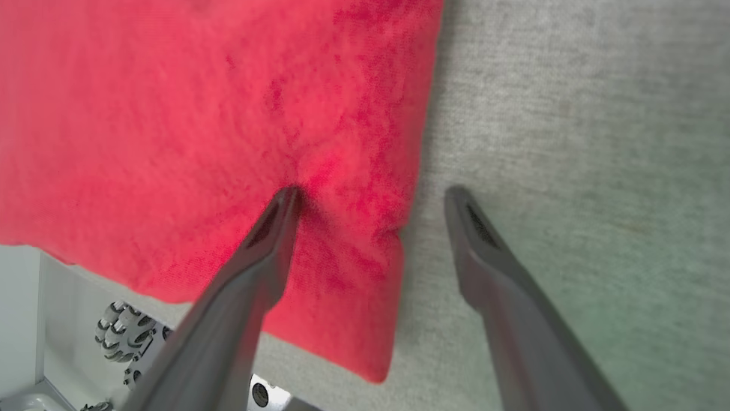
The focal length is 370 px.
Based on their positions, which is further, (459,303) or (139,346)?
(139,346)

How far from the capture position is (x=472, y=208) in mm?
93

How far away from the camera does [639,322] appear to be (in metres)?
0.088

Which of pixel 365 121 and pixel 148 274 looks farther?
pixel 148 274

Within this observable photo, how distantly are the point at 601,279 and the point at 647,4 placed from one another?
62 mm

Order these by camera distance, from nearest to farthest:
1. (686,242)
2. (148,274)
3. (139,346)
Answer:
(686,242) → (148,274) → (139,346)

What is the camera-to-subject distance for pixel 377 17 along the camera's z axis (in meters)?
0.091

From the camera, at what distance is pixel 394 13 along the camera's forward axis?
0.090 m

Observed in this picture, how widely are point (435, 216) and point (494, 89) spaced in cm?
3.7

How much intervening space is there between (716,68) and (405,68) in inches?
2.59

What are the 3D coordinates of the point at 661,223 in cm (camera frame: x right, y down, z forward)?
(6.6, 0.4, 8.0)

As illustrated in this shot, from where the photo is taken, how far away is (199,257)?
0.147 meters

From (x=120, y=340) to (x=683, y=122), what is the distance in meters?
0.656

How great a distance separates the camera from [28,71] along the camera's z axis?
174 millimetres

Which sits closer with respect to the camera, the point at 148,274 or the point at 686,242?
the point at 686,242

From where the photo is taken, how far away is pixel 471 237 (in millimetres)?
86

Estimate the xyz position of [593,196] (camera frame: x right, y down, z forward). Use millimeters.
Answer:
(53, -2, 84)

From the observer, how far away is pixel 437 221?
105mm

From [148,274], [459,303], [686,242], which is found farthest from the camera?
[148,274]

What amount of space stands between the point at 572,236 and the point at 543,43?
0.046 m

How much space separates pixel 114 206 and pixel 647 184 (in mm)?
197

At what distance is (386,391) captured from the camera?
13.0 centimetres

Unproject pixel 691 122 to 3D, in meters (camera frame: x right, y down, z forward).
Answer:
(0.068, -0.017, 0.073)
